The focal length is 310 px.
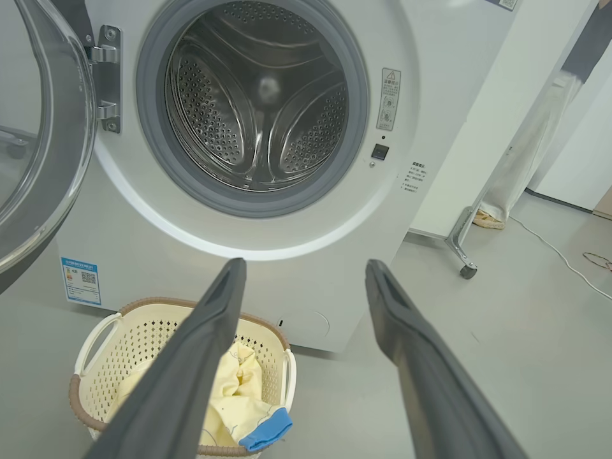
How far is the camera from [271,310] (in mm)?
625

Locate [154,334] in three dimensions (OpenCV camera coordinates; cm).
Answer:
(-26.8, 18.7, 55.2)

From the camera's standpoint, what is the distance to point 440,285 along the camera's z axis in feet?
3.73

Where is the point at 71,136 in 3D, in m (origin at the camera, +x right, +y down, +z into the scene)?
(-0.267, -0.105, 0.345)

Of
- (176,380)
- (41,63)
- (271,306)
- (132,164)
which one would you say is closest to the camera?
(176,380)

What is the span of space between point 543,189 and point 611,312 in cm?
191.5

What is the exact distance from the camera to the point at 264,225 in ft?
1.80

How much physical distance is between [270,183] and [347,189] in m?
0.13

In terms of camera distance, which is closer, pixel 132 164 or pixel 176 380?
pixel 176 380

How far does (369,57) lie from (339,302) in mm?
428

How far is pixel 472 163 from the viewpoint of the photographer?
3.942 ft

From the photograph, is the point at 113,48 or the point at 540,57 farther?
the point at 540,57

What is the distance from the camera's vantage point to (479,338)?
3.068ft

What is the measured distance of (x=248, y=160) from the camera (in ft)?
1.71

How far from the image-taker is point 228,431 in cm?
41.0

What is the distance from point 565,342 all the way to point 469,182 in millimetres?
638

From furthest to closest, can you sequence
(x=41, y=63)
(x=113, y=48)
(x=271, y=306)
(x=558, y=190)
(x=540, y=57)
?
(x=558, y=190), (x=540, y=57), (x=271, y=306), (x=113, y=48), (x=41, y=63)

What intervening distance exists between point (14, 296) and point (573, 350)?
5.058ft

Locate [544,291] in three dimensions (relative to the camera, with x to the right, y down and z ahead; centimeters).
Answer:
(101.2, 26.2, 132.0)

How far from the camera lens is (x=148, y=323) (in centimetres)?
54.0

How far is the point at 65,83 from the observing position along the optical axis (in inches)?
12.69

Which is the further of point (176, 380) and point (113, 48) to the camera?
point (113, 48)

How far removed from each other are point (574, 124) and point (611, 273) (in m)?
1.50
